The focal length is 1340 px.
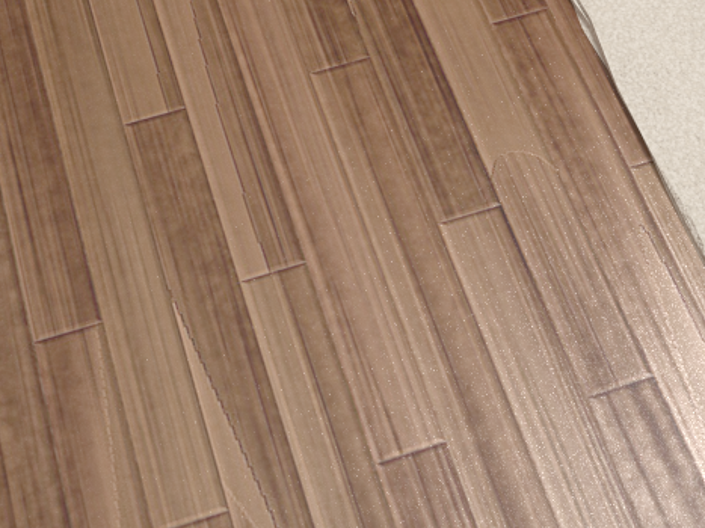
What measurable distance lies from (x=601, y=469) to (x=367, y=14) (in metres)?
0.74

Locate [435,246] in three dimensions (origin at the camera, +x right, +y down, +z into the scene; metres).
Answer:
(0.10, -0.02, 1.66)

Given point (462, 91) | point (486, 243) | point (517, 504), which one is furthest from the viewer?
point (462, 91)

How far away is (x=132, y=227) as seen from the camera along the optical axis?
1.71 m

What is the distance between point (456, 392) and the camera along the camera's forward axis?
1554 millimetres

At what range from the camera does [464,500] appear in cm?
148

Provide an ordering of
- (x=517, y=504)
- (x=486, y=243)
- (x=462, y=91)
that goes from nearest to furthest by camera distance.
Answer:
1. (x=517, y=504)
2. (x=486, y=243)
3. (x=462, y=91)

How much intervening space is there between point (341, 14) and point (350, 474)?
69 cm

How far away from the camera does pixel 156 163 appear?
1.76 metres

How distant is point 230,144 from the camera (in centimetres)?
177

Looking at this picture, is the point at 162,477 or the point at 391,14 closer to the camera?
the point at 162,477

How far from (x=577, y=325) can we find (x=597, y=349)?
0.04 meters

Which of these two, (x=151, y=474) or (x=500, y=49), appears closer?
(x=151, y=474)

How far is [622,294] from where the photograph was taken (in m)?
1.61

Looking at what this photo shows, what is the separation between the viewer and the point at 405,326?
5.27ft

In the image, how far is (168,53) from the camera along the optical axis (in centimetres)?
186

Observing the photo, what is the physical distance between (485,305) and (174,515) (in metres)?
0.44

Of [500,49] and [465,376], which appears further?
[500,49]

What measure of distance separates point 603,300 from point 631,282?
0.04m

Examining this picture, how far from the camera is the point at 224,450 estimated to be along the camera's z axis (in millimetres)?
1540

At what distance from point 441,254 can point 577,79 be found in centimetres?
33

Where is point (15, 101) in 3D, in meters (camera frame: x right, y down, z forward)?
(-0.45, -0.22, 1.83)

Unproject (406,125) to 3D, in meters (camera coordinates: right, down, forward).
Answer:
(0.07, -0.18, 1.76)
